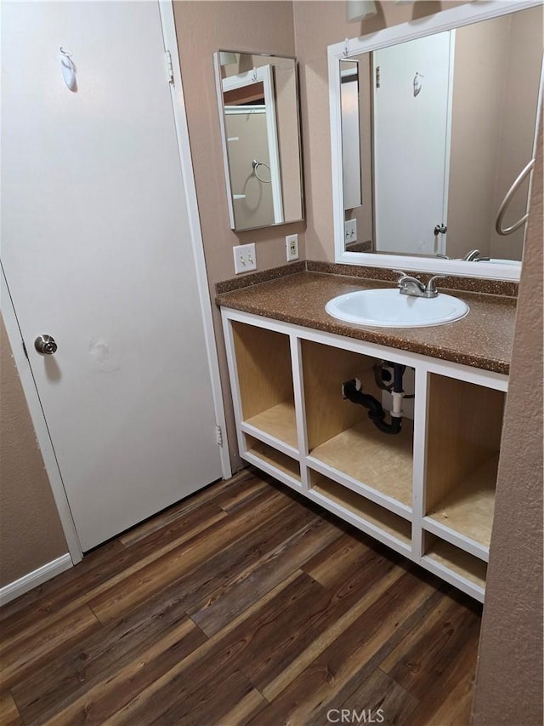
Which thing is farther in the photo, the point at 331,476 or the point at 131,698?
the point at 331,476

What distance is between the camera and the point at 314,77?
2.05m

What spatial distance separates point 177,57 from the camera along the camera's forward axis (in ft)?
5.81

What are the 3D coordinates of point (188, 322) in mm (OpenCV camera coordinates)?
(-350, -167, 2033)

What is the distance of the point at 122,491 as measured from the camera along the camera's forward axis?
6.54 feet

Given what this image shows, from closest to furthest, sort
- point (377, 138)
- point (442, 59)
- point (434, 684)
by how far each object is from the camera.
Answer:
point (434, 684) → point (442, 59) → point (377, 138)

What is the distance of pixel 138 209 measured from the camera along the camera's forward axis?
1782mm

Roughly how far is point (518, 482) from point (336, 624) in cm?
125

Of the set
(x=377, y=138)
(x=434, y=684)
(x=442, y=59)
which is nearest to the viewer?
(x=434, y=684)

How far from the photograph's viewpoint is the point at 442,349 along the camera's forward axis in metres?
1.31

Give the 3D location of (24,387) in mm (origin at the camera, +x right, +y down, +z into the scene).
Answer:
(-838, 83, 1643)

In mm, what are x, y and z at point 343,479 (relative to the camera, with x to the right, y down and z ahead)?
(269, 437, 1821)

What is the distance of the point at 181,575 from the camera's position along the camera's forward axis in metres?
1.84

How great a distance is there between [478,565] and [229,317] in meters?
1.30

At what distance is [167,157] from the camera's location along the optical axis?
1.82 metres

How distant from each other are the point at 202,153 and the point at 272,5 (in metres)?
0.70

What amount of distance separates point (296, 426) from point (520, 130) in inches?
53.6

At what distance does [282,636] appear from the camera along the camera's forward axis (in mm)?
1555

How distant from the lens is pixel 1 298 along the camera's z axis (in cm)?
154

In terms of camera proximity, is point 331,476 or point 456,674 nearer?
point 456,674

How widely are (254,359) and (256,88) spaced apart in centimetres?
114

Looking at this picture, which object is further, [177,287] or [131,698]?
[177,287]

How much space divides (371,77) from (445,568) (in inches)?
71.2
